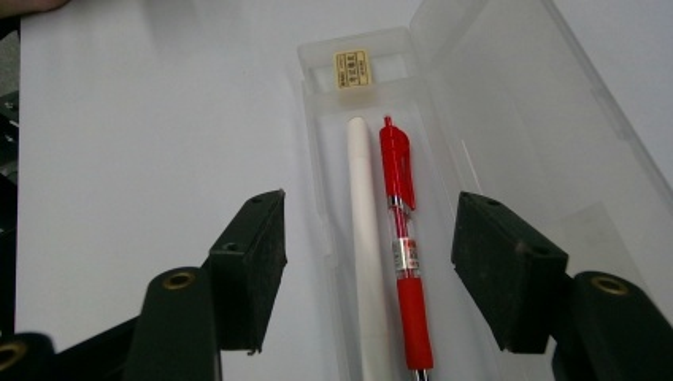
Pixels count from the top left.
Q: If y coordinates were measured upward from the bottom edge of the photo, which of the small eraser at (353, 69) or the white stick at (361, 230) would have the larger y?
A: the small eraser
Q: If the picture loses rows of pixels from its top, does the small eraser at (353, 69) outlast the white stick at (361, 230)?
A: no
